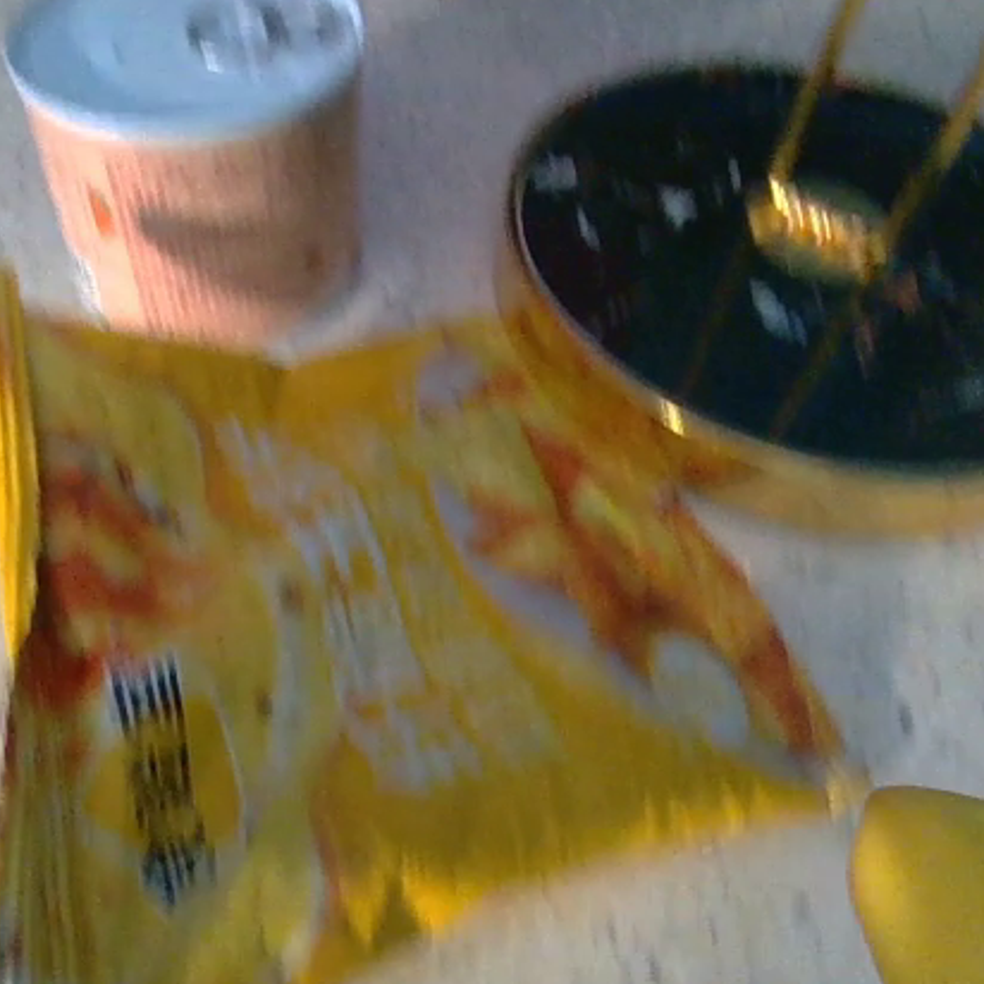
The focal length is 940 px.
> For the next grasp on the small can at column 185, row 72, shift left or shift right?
Left
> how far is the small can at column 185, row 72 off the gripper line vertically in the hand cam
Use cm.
6.5 cm up
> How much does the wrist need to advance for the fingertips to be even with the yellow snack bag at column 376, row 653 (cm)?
5.2 cm
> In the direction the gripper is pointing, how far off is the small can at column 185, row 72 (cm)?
13.8 cm
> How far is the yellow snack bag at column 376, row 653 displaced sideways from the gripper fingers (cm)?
0.1 cm to the left
